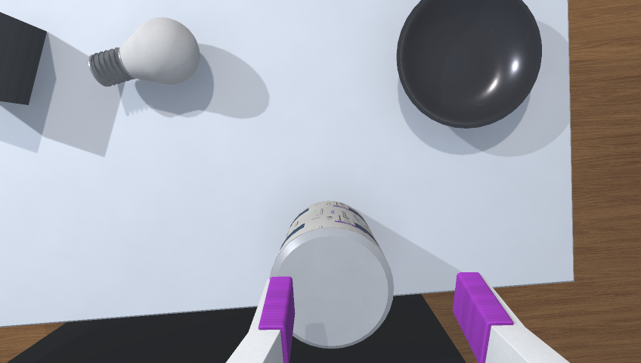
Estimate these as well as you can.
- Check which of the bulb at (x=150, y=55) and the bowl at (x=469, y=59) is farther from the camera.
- The bowl.
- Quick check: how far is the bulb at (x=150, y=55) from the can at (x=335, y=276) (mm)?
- 202 mm.
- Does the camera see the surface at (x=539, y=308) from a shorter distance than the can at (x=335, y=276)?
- Nope.
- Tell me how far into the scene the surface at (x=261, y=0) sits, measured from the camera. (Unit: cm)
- 29.4 cm.
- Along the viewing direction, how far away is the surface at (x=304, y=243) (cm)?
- 20.1 cm.
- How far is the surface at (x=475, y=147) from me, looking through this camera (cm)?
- 30.3 cm.
